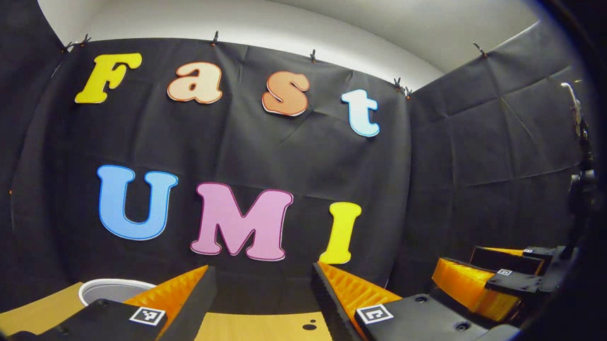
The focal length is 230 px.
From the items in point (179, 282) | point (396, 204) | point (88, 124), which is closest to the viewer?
point (179, 282)

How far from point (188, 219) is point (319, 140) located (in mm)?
575

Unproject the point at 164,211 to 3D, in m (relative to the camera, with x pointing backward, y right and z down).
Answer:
(-0.602, -0.433, 0.150)

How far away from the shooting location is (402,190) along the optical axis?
0.983 m

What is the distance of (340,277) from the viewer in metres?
0.120

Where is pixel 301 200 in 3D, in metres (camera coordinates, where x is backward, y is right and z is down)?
(-0.791, -0.004, 0.119)

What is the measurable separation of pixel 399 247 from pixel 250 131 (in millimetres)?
874

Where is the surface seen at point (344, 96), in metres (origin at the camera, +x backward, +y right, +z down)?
(-0.968, 0.198, -0.377)

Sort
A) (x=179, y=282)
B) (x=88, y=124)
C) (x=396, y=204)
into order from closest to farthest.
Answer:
(x=179, y=282) → (x=88, y=124) → (x=396, y=204)

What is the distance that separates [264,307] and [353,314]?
775mm

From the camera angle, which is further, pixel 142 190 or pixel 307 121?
pixel 307 121

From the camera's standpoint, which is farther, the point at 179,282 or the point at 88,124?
the point at 88,124

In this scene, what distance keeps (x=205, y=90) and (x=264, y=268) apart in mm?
768

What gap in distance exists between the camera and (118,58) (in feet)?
2.083

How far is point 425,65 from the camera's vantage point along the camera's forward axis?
5.955 ft

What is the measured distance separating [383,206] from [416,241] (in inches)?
9.89

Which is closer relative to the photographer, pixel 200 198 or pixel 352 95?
pixel 200 198

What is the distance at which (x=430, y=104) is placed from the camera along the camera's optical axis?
99.6 cm

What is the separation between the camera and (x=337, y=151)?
0.892 m

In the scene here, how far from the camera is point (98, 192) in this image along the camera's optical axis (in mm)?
526

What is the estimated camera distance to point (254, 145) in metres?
0.761

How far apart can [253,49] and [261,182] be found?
0.688m

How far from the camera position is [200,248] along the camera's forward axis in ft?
2.043
